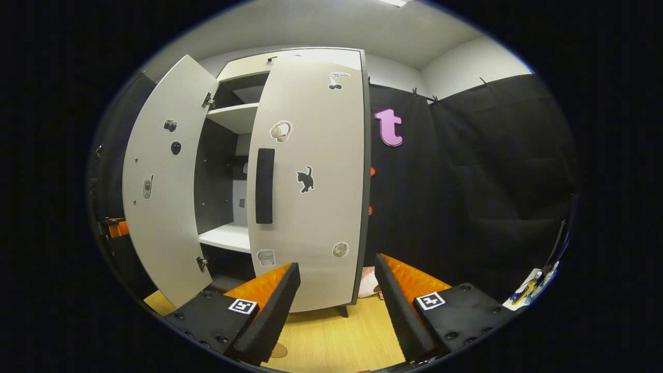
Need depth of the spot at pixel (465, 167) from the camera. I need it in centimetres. 79.2 cm
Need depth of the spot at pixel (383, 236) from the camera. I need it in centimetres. 95.2 cm
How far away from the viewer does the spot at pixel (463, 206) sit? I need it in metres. 0.795 m
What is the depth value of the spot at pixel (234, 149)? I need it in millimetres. 657 mm
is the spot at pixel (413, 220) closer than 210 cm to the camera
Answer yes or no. Yes
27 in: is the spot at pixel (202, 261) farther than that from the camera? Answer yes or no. No
